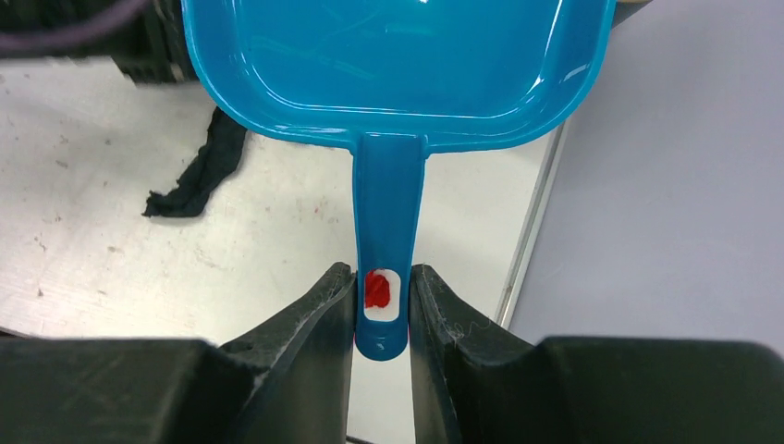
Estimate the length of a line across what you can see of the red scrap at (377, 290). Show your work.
Physical size ≈ 1.1 cm
Edges: (377, 273), (377, 306)
Size in pixels = 306 − 273 = 33 px
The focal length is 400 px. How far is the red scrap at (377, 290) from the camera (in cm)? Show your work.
Distance from the camera = focal length × physical size ÷ size in pixels = 400 × 1.1 ÷ 33 = 13.3 cm
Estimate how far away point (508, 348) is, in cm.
7.1
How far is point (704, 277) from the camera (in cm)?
34.7
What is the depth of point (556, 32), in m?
0.120
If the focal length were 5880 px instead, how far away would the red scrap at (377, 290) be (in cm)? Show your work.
Distance from the camera = focal length × physical size ÷ size in pixels = 5880 × 1.1 ÷ 33 = 196.0 cm
